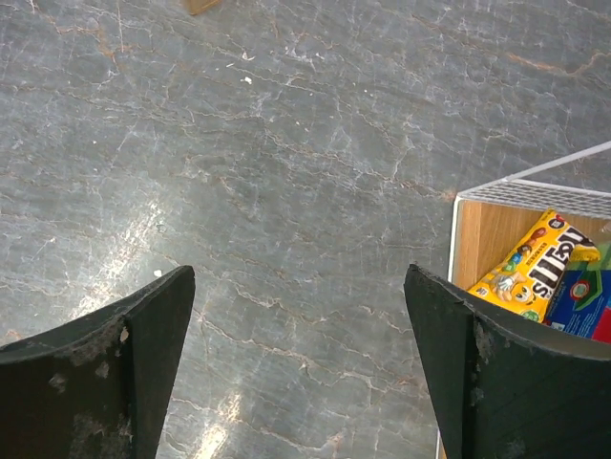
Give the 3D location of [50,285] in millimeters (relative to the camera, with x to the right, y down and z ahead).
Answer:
(-227, 49, 331)

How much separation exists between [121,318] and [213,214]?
0.26 meters

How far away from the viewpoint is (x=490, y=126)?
0.39 m

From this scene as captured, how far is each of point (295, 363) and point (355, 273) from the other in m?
0.10

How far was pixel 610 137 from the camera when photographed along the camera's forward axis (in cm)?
39.8

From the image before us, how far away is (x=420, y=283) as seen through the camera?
133 mm

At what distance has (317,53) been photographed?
0.38m

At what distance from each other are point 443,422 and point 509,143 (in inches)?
13.96

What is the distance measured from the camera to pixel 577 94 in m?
0.40

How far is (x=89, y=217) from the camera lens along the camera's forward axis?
0.34 meters

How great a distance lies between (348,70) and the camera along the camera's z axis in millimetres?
376

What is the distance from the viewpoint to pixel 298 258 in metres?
0.35

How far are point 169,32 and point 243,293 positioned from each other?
263 mm

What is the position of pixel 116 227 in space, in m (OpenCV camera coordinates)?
(-0.172, -0.003, 0.341)

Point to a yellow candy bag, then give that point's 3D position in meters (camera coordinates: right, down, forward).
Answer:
(535, 263), at (0.206, 0.030, 0.330)

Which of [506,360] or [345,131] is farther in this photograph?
[345,131]

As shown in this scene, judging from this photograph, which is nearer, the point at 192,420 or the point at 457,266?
the point at 192,420
